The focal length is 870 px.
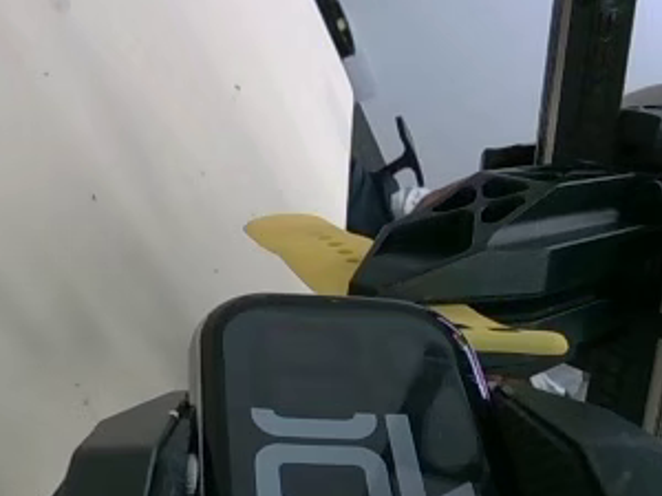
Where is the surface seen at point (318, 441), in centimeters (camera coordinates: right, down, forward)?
(-0.1, 2.1, 9.1)

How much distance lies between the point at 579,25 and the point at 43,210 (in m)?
0.127

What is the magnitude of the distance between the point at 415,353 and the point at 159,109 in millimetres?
213

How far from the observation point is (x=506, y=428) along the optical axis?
0.094 meters

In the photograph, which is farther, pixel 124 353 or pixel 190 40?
pixel 190 40

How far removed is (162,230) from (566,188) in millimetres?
148

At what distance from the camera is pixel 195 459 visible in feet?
0.300

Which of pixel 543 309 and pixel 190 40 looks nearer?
pixel 543 309

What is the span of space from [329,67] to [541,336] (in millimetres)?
522

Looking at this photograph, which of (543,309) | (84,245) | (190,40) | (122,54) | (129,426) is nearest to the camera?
(129,426)

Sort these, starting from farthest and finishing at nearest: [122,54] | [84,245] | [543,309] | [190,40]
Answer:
1. [190,40]
2. [122,54]
3. [84,245]
4. [543,309]

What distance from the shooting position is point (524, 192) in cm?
14.8

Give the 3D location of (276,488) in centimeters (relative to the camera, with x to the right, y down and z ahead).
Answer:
(-0.5, 2.4, 8.5)

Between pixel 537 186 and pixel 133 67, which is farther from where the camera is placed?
pixel 133 67

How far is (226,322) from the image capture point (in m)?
0.103

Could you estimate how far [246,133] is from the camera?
0.387 m

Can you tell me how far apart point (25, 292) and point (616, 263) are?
0.408ft

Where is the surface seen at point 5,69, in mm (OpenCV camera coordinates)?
(-80, -44, 212)

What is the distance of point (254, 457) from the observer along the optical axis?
0.088 m

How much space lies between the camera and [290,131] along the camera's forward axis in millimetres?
463

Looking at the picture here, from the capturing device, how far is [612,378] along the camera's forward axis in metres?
0.175

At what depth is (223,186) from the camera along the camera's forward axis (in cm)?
33.5

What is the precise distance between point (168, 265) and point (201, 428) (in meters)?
0.178
